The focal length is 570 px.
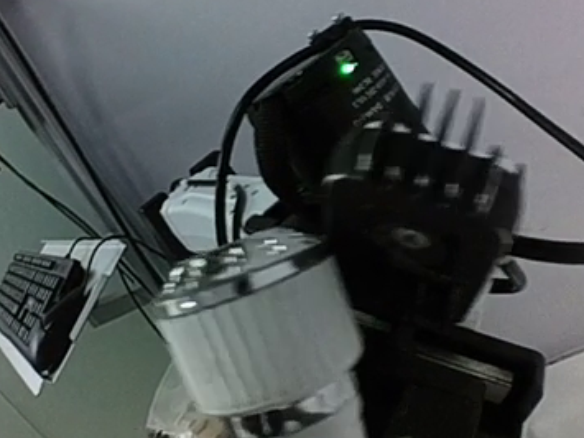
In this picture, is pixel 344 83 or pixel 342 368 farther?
pixel 344 83

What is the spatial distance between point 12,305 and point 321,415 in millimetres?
785

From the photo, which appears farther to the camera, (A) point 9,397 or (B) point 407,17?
(A) point 9,397

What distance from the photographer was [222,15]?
20.70 inches

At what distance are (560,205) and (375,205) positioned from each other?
0.536 meters

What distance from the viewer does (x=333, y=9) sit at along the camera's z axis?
1.653 ft

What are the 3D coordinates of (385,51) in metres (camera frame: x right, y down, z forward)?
(0.089, -0.157, 0.515)

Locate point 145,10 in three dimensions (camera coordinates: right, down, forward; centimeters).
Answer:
(-14.9, -21.0, 53.6)

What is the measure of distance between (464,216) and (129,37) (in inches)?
21.16

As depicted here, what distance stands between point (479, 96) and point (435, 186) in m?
0.472

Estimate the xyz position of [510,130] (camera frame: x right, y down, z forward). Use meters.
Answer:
(0.219, -0.085, 0.533)

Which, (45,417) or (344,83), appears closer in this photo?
(344,83)

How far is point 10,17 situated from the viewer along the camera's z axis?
0.564m

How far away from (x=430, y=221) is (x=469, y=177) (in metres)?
0.010

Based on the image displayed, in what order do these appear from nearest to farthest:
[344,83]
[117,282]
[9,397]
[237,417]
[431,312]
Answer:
[237,417], [431,312], [344,83], [117,282], [9,397]

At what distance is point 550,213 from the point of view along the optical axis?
1.860 ft

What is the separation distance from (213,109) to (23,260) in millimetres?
492

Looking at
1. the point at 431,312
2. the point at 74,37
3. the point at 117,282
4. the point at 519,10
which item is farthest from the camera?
the point at 117,282

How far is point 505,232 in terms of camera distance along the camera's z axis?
0.093m

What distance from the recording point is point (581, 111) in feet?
1.669

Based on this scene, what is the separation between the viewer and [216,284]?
3.96 inches

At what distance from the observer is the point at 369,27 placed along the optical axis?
503 mm

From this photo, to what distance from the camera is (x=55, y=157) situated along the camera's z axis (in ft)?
1.969
